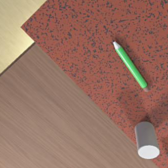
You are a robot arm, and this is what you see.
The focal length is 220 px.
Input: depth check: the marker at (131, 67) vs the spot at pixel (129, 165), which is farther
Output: Looks like the spot at pixel (129, 165).
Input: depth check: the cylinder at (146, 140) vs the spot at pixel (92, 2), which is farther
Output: Looks like the cylinder at (146, 140).
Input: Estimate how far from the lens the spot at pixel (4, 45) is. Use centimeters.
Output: Estimated at 119.6 cm.
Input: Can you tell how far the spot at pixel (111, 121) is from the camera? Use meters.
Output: 0.480 m, roughly.
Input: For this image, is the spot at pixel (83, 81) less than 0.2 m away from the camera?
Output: no
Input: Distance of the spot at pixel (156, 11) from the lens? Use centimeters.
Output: I'd say 35.0 cm.
